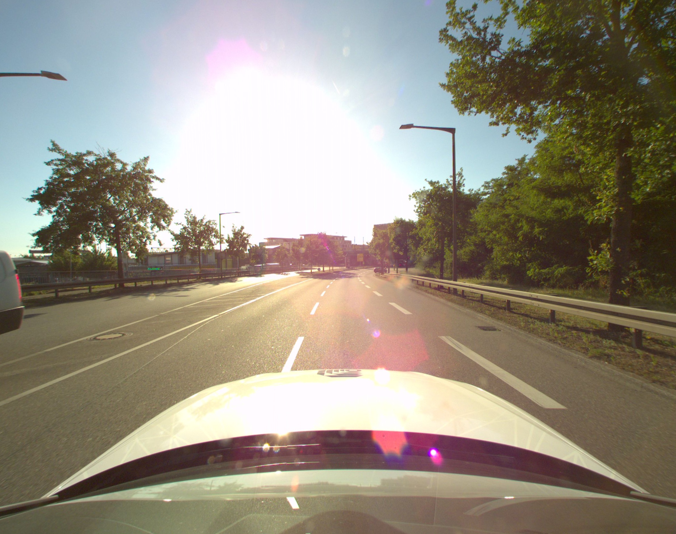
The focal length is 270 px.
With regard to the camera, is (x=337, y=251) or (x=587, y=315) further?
(x=337, y=251)

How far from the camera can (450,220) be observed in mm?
15835

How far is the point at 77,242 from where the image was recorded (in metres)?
16.2

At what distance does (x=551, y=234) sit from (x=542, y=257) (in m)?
2.75

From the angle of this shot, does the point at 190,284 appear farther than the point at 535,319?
Yes

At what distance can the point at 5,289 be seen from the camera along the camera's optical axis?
16.8 ft

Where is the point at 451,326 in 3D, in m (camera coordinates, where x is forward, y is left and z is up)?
(7.02, -2.95, -1.53)

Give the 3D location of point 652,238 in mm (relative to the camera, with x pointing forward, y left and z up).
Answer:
(11107, -12824, 1149)

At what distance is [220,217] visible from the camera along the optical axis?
35313mm

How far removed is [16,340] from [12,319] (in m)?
0.44

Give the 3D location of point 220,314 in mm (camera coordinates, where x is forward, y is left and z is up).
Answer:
(9153, 4009, -1620)

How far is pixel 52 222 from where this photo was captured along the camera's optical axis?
1503cm

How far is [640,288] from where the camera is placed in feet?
35.8

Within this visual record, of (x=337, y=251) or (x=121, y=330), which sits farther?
(x=337, y=251)

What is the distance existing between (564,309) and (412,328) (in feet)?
10.1

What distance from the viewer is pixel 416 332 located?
636 centimetres

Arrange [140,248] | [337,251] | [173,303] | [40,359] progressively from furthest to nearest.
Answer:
[337,251]
[140,248]
[173,303]
[40,359]

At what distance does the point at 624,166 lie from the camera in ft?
16.8

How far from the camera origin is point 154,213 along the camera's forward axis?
1800 centimetres

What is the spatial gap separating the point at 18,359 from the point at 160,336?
7.05 feet

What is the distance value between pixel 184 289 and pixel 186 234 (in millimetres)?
13435

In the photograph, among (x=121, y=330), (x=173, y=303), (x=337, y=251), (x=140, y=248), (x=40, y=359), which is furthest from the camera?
(x=337, y=251)

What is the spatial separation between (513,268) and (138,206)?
2518 centimetres
